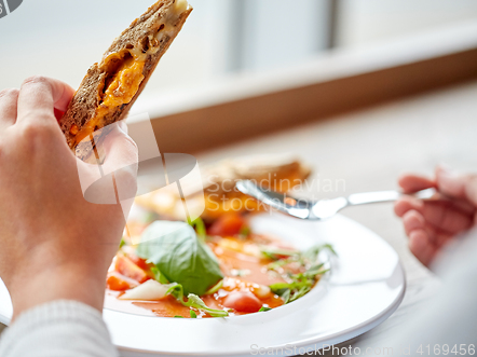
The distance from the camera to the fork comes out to 18.4 inches.
